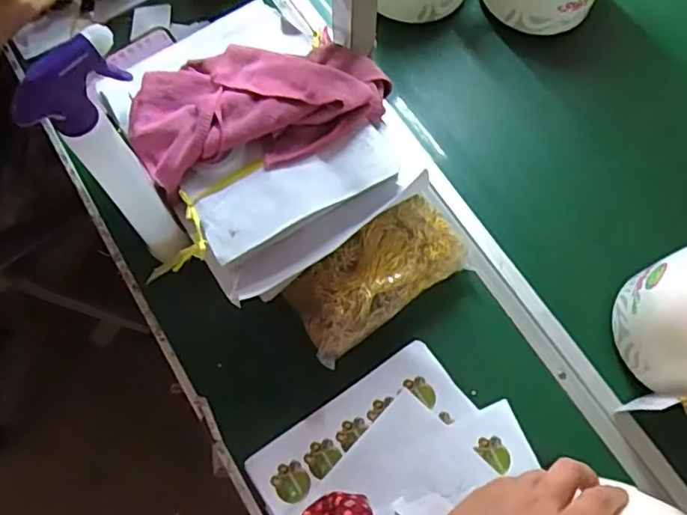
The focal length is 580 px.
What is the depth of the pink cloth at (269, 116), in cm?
54.3
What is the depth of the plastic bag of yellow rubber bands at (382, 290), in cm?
58.2
